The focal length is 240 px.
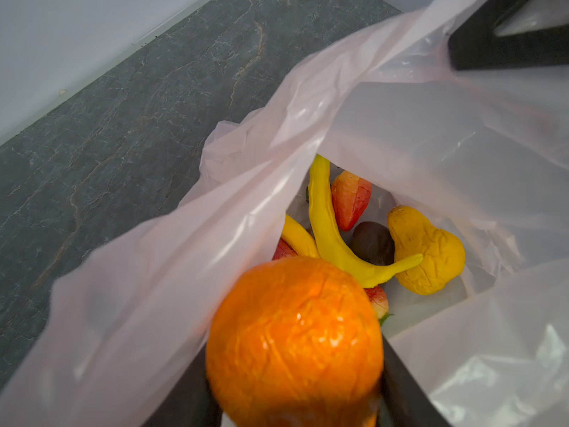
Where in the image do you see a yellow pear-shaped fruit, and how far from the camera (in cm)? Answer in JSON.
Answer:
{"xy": [425, 251], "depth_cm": 21.4}

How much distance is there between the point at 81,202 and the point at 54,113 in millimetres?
150

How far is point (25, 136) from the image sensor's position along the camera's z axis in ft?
1.135

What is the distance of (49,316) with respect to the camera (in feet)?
0.905

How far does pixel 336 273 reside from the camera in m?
0.076

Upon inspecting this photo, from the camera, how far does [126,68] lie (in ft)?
1.272

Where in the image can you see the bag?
(462,166)

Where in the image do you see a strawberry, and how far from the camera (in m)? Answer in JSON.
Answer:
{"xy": [378, 299], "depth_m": 0.247}

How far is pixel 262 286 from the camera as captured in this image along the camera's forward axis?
0.073 meters

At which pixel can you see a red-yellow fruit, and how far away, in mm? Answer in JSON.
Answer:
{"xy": [350, 200], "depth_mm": 287}

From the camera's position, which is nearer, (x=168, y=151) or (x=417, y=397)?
(x=417, y=397)

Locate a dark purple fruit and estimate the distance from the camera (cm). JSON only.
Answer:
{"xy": [373, 243], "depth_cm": 26.4}

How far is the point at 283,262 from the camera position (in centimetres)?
8.0

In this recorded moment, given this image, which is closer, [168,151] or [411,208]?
[411,208]

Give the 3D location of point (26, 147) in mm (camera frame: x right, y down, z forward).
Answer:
(-363, -87, 341)

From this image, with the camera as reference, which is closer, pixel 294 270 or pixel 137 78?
pixel 294 270

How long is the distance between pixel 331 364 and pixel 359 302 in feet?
0.061

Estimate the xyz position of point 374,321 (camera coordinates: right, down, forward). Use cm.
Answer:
(2.8, 3.1, 7.4)

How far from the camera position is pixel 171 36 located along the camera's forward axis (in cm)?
41.1

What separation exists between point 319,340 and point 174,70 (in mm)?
451

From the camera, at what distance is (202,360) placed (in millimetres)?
76

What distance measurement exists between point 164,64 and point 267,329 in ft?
1.505
